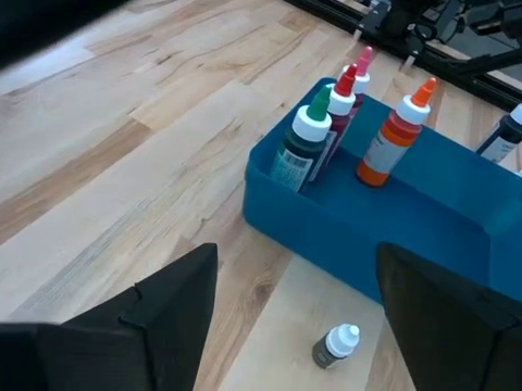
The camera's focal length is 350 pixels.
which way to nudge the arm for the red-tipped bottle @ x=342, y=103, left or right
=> right
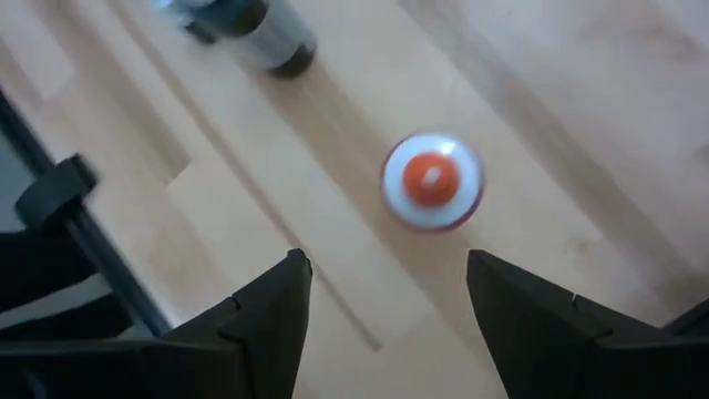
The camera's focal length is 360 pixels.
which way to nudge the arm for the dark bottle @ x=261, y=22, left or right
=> left
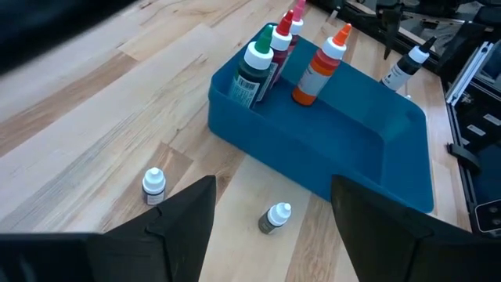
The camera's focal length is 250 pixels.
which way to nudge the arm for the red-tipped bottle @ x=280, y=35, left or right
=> right
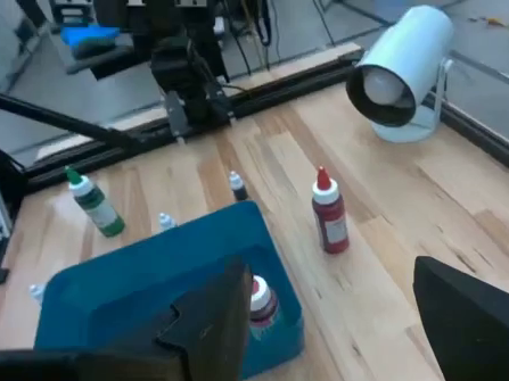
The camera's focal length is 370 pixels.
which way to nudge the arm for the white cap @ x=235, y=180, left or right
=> left
